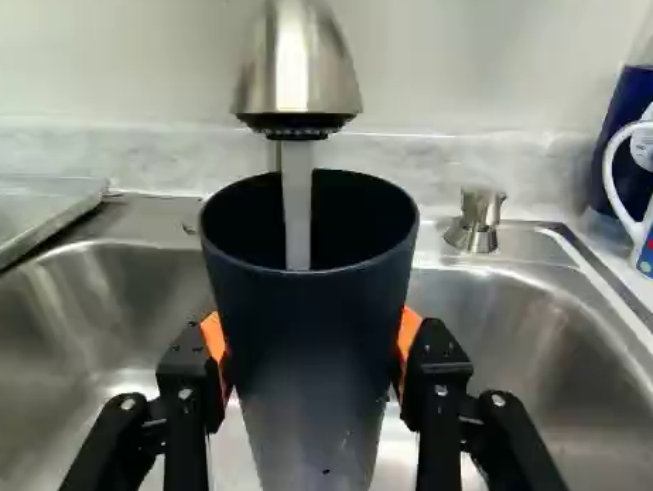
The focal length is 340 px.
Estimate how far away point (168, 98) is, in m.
0.44
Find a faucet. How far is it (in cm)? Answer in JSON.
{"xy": [297, 62], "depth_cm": 11.8}
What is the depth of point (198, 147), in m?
0.44
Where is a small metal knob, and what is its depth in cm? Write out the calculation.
Position in the image: (477, 222)
Edges: (469, 252), (480, 187)
Span in the image = √((480 - 469)² + (252 - 187)²) = 66 px
Physical span ≈ 6.7 cm
Distance from the camera = focal length · physical span / span in the image = 340 · 6.7 / 66 = 34.5 cm
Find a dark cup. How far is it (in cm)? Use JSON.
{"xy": [311, 375], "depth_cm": 10.7}
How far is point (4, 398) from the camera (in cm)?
31.9
